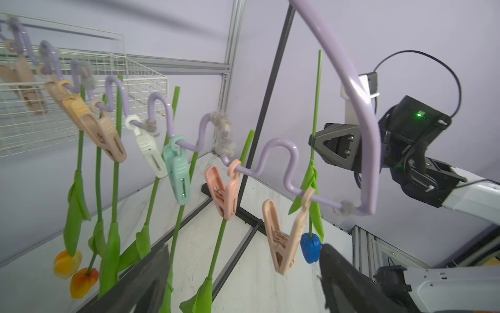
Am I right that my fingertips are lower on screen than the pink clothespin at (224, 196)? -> Yep.
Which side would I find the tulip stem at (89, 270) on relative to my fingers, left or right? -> Left.
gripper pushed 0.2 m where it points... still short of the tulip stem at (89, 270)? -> Nope.
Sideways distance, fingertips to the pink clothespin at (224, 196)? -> Left 0.020 m.
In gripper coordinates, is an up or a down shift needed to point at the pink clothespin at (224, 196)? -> Down.
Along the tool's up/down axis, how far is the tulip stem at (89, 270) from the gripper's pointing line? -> Down 0.165 m.
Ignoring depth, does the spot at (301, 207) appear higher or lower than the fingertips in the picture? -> Higher.
